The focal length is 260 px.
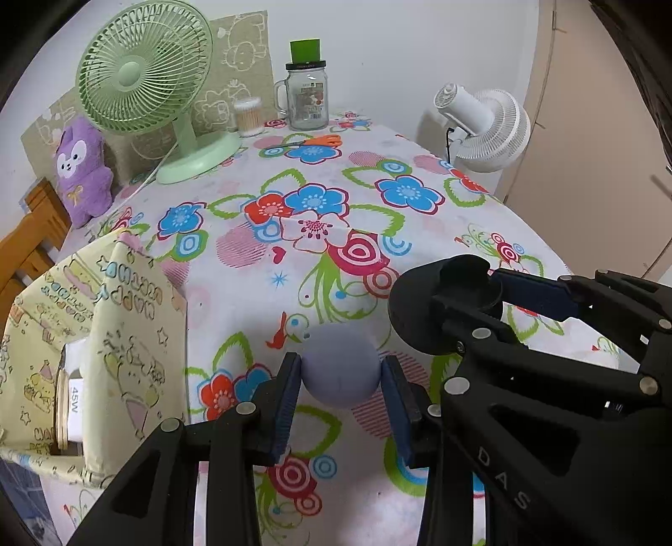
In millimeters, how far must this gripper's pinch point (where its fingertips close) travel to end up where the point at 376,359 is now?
25

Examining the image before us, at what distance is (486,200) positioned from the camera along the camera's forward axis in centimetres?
28.5

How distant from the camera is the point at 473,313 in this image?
0.093m

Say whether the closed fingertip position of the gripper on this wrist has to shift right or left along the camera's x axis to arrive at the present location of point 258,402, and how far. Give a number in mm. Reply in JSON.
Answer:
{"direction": "left", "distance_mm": 27}

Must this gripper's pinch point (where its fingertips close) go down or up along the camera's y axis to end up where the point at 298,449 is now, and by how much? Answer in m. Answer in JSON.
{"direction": "down", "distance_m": 0.063}

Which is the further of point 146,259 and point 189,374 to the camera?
point 189,374

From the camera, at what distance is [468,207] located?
0.894 ft

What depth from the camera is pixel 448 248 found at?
0.232m

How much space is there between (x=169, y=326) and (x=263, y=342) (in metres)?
0.073

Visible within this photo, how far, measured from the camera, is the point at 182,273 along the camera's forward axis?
222 mm

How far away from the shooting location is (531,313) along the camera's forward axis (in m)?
0.187

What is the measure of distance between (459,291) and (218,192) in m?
0.314

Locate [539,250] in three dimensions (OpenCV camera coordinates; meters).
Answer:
(0.238, -0.051, 0.235)

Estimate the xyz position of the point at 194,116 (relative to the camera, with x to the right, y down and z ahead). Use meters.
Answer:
(-0.301, -0.369, 0.381)

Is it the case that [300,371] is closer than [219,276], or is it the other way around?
[300,371]

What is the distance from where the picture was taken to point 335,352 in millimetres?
115

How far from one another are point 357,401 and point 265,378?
8.2cm

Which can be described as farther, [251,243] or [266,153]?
[266,153]

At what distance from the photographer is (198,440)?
0.199ft

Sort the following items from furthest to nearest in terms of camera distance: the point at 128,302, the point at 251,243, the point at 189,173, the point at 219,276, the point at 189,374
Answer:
the point at 189,173
the point at 251,243
the point at 219,276
the point at 189,374
the point at 128,302

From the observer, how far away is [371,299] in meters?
0.202

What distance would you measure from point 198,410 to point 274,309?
0.323ft

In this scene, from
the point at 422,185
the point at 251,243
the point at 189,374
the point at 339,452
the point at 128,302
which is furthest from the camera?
the point at 422,185

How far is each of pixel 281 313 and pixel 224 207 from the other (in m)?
0.175

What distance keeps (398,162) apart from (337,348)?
315 mm

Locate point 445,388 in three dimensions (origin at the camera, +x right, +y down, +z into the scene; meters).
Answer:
(0.029, 0.026, 0.062)

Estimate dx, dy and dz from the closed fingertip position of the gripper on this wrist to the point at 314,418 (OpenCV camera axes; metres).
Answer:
(-0.015, 0.045, 0.021)
